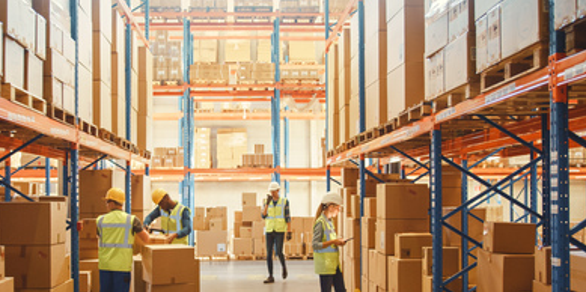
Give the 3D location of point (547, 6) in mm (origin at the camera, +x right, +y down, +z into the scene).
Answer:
(1661, -912, 4047)

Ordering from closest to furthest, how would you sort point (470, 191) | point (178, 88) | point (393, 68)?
point (393, 68)
point (178, 88)
point (470, 191)

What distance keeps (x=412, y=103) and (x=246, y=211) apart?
9556mm

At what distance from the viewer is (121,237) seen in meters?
6.76

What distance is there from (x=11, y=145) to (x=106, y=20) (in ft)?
7.48

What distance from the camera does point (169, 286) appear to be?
7.05 m

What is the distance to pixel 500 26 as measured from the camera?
4.57 m

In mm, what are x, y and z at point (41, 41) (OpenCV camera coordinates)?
(-2573, -1073, 5825)

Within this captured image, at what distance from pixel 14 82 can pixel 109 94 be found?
11.6 feet

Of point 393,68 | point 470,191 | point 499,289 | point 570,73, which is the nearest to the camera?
point 570,73

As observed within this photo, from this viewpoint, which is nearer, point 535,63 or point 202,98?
point 535,63

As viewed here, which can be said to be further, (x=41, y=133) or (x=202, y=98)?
(x=202, y=98)

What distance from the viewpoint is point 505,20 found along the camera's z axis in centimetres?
449

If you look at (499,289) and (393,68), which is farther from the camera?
(393,68)

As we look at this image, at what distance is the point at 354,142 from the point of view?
9.65 metres

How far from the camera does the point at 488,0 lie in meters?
4.84

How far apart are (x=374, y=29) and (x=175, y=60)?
913 centimetres

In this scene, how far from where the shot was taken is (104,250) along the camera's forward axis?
6.79m

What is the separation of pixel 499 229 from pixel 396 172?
599 centimetres

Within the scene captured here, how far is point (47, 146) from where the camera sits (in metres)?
8.55

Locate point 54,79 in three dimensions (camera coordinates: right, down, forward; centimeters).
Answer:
(-256, -72, 612)

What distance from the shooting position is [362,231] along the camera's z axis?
9.03m

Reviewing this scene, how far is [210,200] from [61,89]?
14077 mm
